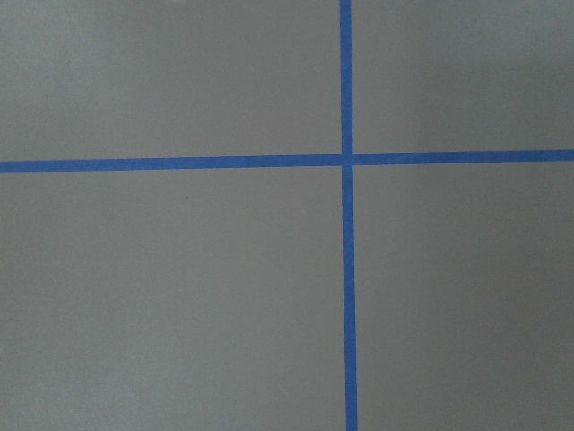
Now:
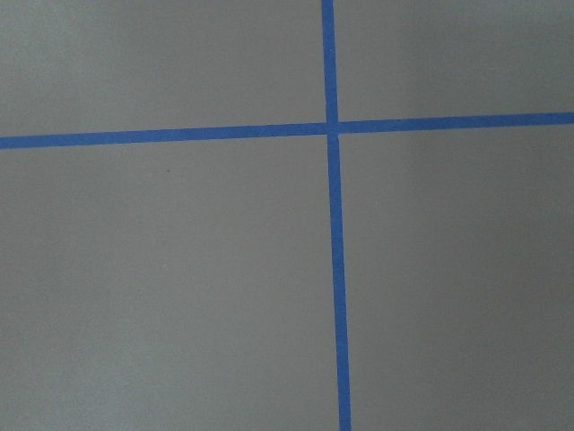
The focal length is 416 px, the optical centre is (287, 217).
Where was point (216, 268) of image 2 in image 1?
[232, 292]
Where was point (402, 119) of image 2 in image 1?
[413, 153]
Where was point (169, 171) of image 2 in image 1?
[188, 197]
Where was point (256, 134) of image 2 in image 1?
[274, 163]
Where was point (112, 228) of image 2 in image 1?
[132, 251]
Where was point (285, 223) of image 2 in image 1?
[299, 249]
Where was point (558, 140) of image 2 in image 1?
[563, 176]
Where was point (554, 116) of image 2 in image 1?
[560, 152]
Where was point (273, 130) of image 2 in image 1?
[290, 160]
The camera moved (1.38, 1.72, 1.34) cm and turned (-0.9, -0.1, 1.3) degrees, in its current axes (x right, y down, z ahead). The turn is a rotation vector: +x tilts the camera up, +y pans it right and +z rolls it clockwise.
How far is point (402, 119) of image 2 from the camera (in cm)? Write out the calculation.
Match in image 1: (413, 153)
Lens distortion: small
With the camera's turn undone = (413, 153) rotated by (0.9, 0.1, -1.3) degrees = (413, 143)
Parallax in y = 143 − 119 = 24 px
Pixels from centre = 143 − 217 = -74 px
Depth = (focal length × move down − pixels from centre × move ahead) ÷ parallax = (416 × 1.72 − (-74) × 1.34) ÷ 24 = (715.52 − (-99.16)) ÷ 24 = 814.68 ÷ 24 = 33.9 cm
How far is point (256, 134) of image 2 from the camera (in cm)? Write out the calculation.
Match in image 1: (274, 163)
Lens distortion: small
With the camera's turn undone = (274, 163) rotated by (0.9, 0.1, -1.3) degrees = (273, 157)
Parallax in y = 157 − 134 = 23 px
Pixels from centre = 157 − 217 = -60 px
Depth = (focal length × move down − pixels from centre × move ahead) ÷ parallax = (416 × 1.72 − (-60) × 1.34) ÷ 23 = (715.52 − (-80.4)) ÷ 23 = 795.92 ÷ 23 = 34.6 cm
